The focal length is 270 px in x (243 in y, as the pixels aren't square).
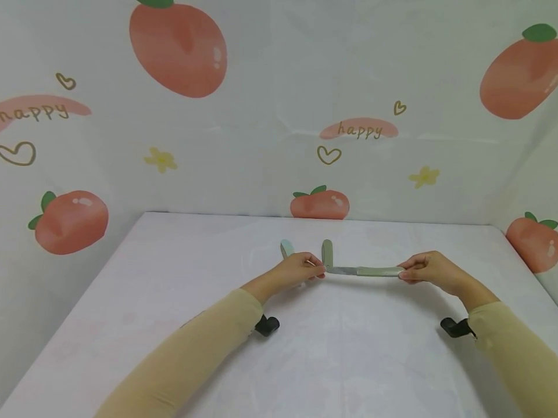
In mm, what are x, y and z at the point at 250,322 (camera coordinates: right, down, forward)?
(-45, 205, 452)

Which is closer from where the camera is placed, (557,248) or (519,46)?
(519,46)

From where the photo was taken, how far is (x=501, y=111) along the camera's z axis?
0.488m

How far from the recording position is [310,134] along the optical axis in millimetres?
558

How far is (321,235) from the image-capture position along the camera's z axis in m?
0.694

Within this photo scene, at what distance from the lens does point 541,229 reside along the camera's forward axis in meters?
0.564

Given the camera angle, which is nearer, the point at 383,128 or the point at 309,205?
the point at 383,128

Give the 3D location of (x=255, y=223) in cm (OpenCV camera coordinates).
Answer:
(-6.0, 4.2, 74.7)

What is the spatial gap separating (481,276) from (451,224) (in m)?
0.181

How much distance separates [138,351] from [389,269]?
48.7 cm

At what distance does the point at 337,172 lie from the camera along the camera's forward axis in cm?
62.6

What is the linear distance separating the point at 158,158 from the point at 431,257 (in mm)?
639

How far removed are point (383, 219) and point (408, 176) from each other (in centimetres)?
15.8

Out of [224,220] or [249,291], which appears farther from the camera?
[224,220]

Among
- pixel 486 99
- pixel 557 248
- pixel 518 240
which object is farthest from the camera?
pixel 518 240

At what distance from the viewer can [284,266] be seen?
0.522 m

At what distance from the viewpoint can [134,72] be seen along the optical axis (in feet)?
1.699

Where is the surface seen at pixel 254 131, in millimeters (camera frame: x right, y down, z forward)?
(-49, -178, 573)

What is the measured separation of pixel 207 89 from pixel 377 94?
0.315m

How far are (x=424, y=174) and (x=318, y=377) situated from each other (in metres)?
0.516

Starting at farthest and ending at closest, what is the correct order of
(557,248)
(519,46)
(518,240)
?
(518,240) > (557,248) > (519,46)

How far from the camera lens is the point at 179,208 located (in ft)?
2.542

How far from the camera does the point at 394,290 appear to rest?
557 millimetres
